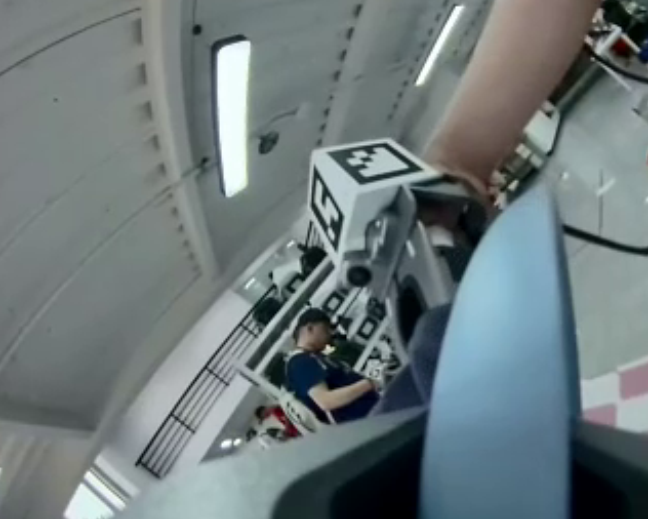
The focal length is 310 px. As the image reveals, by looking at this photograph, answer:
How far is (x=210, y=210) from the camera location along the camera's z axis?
3.039 meters

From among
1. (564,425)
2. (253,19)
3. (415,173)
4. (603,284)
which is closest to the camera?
(564,425)

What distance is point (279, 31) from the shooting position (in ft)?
7.191

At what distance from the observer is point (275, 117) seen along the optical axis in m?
2.849

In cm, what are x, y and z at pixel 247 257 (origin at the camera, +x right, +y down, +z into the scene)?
(-90.5, -2.3, 389.3)

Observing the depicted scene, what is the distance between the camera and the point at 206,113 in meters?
2.256

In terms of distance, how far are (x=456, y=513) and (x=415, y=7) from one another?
4395 millimetres

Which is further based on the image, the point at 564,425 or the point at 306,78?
the point at 306,78

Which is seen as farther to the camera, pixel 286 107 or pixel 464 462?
pixel 286 107

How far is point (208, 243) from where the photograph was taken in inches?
119.34

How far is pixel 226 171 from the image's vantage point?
230.5 cm

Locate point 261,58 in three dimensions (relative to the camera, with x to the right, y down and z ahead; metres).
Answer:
(-0.574, -1.491, 2.272)

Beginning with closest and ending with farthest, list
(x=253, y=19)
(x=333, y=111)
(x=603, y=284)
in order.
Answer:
1. (x=603, y=284)
2. (x=253, y=19)
3. (x=333, y=111)

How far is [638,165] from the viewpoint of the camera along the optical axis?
68.07 inches

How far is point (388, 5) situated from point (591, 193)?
2.955 m

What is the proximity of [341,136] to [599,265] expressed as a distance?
3.448 m

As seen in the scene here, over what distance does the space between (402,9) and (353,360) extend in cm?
387.8

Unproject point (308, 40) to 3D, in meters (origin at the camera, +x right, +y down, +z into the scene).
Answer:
(-0.266, -1.849, 2.469)

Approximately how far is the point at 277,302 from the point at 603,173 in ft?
11.952

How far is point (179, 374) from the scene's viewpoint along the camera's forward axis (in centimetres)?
695.4

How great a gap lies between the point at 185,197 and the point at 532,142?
4226mm

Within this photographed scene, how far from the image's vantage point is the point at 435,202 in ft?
0.583

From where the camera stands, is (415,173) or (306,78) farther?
(306,78)
